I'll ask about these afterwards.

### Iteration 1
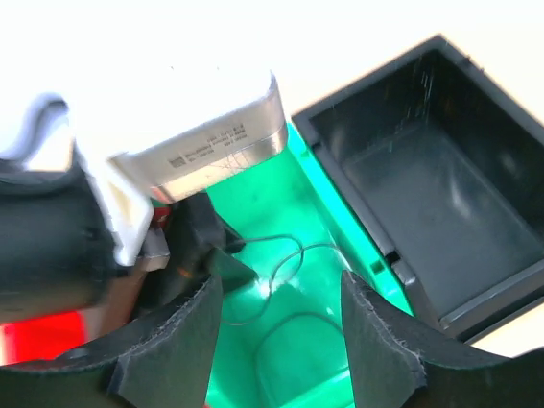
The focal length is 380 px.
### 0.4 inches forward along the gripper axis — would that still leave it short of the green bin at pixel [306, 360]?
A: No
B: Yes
B

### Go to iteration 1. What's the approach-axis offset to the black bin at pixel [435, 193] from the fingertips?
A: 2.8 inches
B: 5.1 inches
B


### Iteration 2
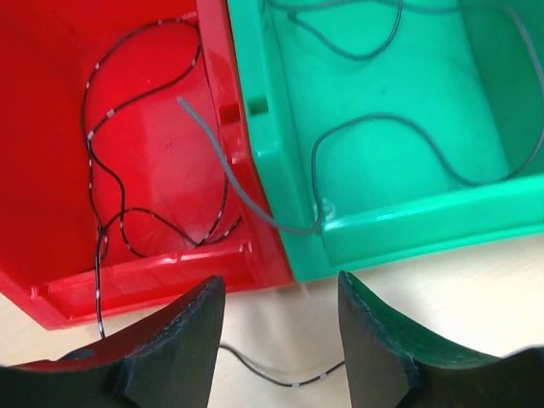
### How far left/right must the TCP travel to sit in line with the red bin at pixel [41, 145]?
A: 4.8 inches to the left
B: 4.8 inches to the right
A

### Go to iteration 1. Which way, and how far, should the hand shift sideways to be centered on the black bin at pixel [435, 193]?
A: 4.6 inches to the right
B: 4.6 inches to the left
A


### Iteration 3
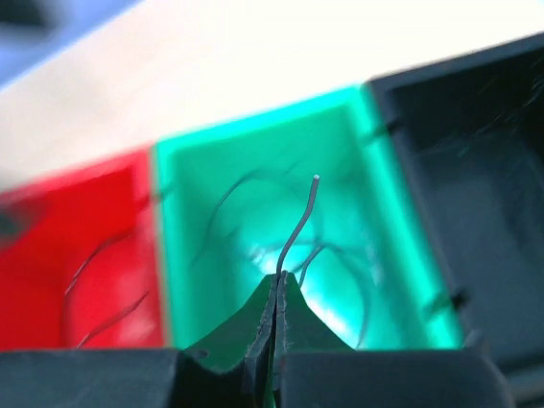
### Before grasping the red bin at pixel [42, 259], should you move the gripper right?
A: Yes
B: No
B


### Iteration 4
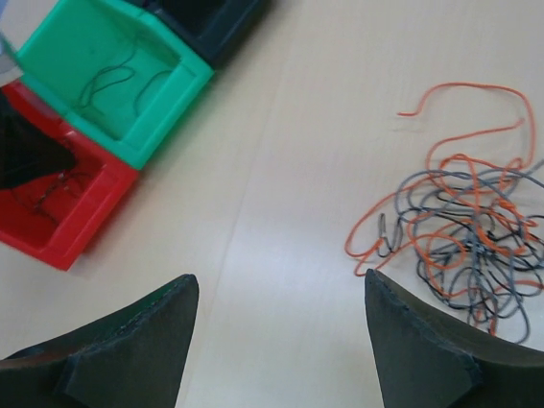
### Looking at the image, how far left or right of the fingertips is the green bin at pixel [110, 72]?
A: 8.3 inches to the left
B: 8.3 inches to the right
A


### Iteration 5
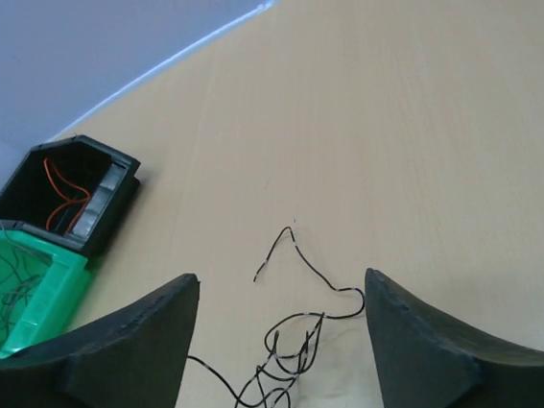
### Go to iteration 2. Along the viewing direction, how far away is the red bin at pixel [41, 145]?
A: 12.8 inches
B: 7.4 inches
B

